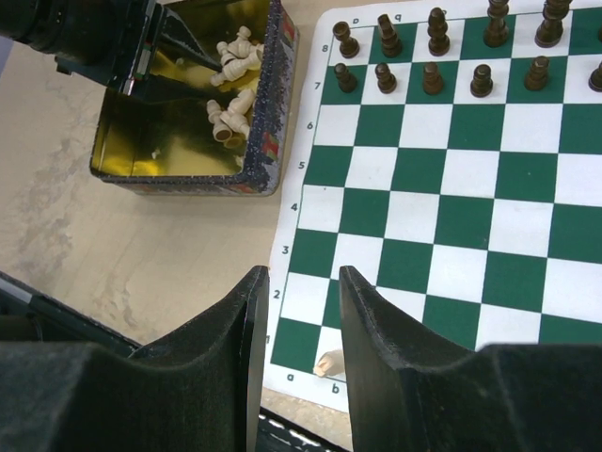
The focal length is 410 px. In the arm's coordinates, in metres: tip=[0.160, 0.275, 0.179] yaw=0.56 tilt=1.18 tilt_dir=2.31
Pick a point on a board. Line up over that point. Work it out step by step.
Board: at (503, 202)
Going straight down, the gripper lands at: (395, 306)
Gap right in the image ≈ 0.080 m
Gap up in the image ≈ 0.069 m
Image right, in the arm's axes = (cos(yaw), sin(yaw)) = (cos(0.56), sin(0.56)) = (0.847, 0.531)
Image up, in the arm's axes = (-sin(yaw), cos(yaw)) = (-0.531, 0.847)
Move = gap right · image right + gap up · image up = 0.080 · (0.847, 0.531) + 0.069 · (-0.531, 0.847) = (0.031, 0.101) m
Goal = tip + move = (0.160, 0.275) + (0.031, 0.101) = (0.191, 0.376) m
Distance to move = √(0.031² + 0.101²) = 0.106 m
Lined up before the move (within 0.02 m)? 0.106 ≥ 0.02, so no
